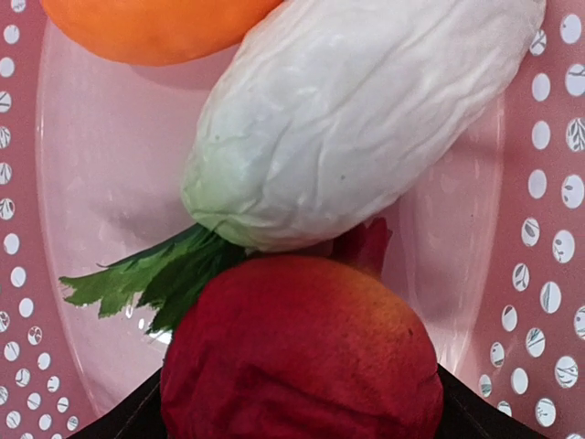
### Is the target, the pink lattice basket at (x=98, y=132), left or right of where the fingers are? Reply in plain English.
From what I can see, left.

### I need to know whether the orange fruit at (x=143, y=32) is less than 6.3 cm from the hand's fingertips. Return a boolean.
false

### Quick one: fingertip distance to the cream-white vegetable? Answer in centimeters. No need to be exact. Reply in plain English.
Around 8 cm to the cream-white vegetable.

### According to the camera on the gripper, do we move up or down to point at the pink lattice basket? Reply in plain English.
Up in the wrist-cam view.

### Report the distance the pink lattice basket lies ahead of the fingertips along the gripper's heading. Answer in centimeters. No need to be exact. Reply in plain English.
4 cm from the fingertips.

